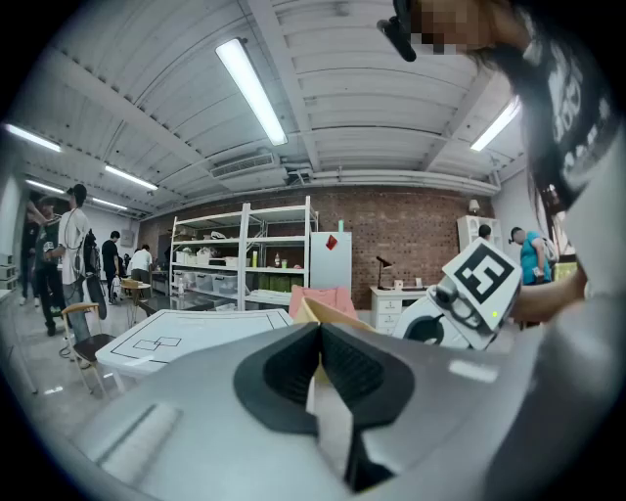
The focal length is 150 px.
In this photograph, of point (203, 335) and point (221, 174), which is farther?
point (221, 174)

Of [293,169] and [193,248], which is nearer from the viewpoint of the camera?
[293,169]

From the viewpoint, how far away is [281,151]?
7.353 feet

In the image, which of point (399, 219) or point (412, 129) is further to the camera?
point (399, 219)

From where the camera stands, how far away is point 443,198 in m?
2.34

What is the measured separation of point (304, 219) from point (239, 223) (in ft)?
4.69

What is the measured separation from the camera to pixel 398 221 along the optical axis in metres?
2.46

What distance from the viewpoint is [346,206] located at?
2.65 m

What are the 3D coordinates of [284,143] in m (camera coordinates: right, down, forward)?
(-0.381, -1.337, 1.595)

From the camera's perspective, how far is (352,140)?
1968 mm

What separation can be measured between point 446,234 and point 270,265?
3459mm

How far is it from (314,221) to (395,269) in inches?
65.76

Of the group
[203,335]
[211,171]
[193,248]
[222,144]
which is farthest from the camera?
[193,248]

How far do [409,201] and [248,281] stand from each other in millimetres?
3343

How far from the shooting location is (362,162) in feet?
8.27

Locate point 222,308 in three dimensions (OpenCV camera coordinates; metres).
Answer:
(-1.481, 0.948, 2.061)

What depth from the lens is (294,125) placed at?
1.71 metres

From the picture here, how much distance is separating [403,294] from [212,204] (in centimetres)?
448.0

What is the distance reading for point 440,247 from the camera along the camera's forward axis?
2.28 m

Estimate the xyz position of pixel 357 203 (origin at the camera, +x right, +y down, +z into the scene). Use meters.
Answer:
(0.798, -0.876, 2.623)

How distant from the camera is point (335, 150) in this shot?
2.22 meters

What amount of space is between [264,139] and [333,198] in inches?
60.84

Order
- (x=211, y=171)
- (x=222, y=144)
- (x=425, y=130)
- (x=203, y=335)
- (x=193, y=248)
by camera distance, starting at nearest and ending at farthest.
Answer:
(x=203, y=335) → (x=425, y=130) → (x=222, y=144) → (x=211, y=171) → (x=193, y=248)
